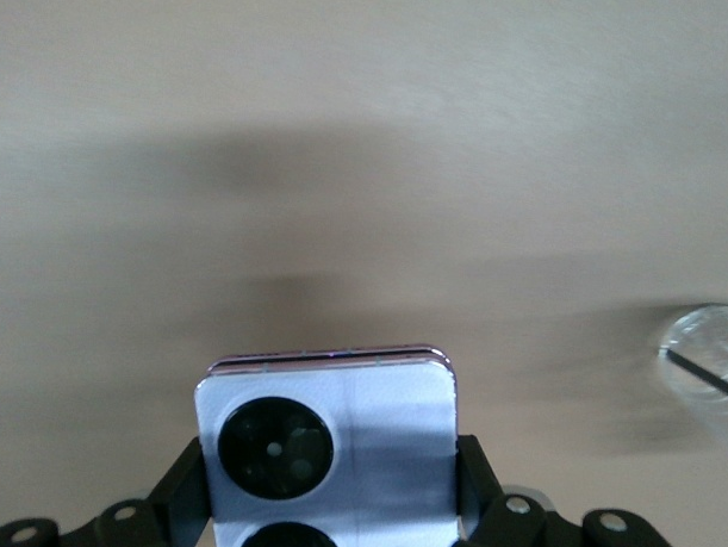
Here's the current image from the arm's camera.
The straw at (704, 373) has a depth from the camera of 9.4 inches.
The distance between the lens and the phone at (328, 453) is 5.0 inches.
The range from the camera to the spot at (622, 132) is 9.1 inches.
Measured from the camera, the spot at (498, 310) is 10.2 inches away.
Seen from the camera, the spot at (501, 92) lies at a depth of 9.0 inches.
